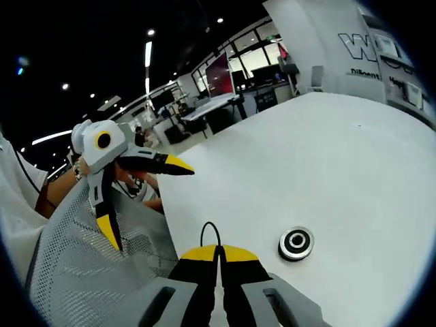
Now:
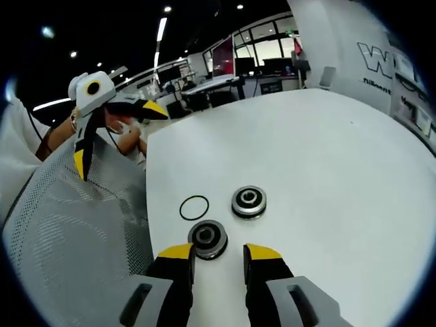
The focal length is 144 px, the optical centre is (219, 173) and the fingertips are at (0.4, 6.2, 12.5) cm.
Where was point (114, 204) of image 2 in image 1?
[139, 261]
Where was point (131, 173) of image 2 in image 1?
[149, 218]
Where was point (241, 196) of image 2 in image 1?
[289, 241]
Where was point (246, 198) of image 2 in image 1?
[295, 243]
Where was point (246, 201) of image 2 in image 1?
[296, 245]
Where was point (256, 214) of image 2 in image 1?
[304, 257]
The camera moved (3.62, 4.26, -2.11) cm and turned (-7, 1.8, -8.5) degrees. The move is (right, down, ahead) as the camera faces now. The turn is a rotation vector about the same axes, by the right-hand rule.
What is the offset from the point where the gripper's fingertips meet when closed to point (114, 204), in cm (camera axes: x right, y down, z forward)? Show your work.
Same point in image 1: (139, 261)
Lens distortion: too large to triangulate
Depth by eye ≈ 18.7 cm
Right of the camera ≈ -17.4 cm
Down from the camera ≈ 5.1 cm
Offset = (right, down, depth) - fingertips = (-17.4, 5.1, 18.7) - (0.4, 6.2, 12.5) = (-17.8, -1.1, 6.2) cm
Between the fingers? no
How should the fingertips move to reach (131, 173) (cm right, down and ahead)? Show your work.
Same point in image 1: (149, 218)
Lens distortion: too large to triangulate
Depth by eye ≈ 27.4 cm
Right of the camera ≈ -19.2 cm
Down from the camera ≈ -0.1 cm
Offset = (right, down, depth) - fingertips = (-19.2, -0.1, 27.4) - (0.4, 6.2, 12.5) = (-19.6, -6.3, 14.9) cm
Between the fingers? no
